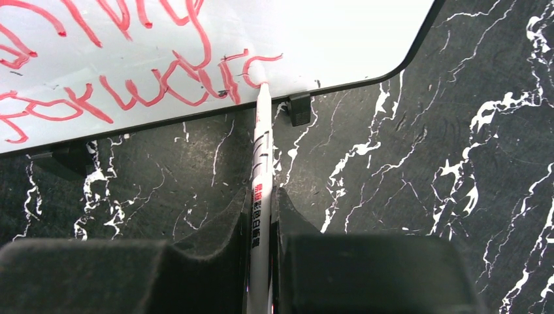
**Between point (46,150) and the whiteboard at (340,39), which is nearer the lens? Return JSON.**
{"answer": "whiteboard at (340,39)"}

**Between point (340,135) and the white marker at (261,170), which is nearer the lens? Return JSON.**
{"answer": "white marker at (261,170)"}

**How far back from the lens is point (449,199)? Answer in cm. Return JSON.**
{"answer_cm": 24.7}

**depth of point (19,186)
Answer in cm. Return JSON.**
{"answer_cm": 20.4}

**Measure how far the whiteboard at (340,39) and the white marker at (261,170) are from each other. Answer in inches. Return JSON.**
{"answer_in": 2.8}

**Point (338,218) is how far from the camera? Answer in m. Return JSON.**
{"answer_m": 0.240}

